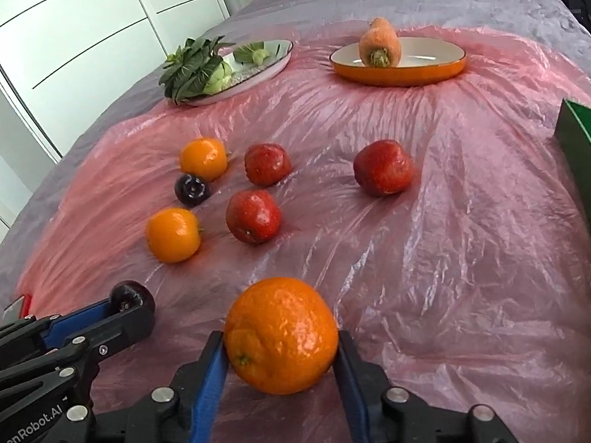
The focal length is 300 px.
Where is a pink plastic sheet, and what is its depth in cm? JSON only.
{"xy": [464, 282], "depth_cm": 11.4}
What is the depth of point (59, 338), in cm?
13.1
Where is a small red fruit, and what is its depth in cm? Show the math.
Location: (254, 217)
Edges: (226, 217), (281, 217)
Size in pixels = 281 - 226 = 55 px
Physical size ≈ 3.2 cm
Depth = focal length × physical size / size in pixels = 300 × 3.2 / 55 = 17.5 cm
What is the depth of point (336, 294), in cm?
13.3
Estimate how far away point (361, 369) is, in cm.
8.8
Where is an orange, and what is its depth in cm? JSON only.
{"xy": [281, 337], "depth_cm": 9.8}
